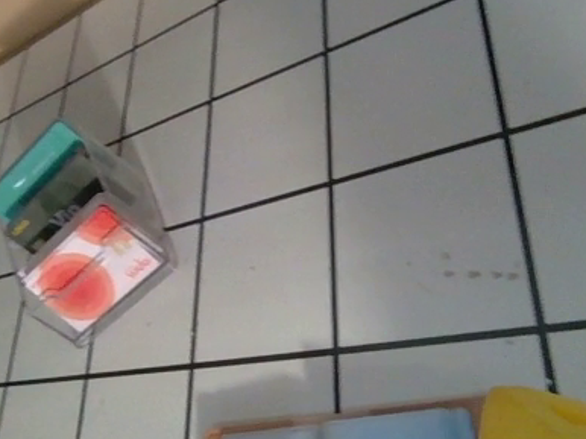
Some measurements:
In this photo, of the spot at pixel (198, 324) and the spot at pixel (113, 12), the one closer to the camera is the spot at pixel (198, 324).
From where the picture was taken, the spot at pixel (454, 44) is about 35.2 centimetres away.
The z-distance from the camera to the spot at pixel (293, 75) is 41.4 centimetres.
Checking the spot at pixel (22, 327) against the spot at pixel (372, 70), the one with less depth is the spot at pixel (372, 70).
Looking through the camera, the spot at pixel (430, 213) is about 32.2 centimetres away.
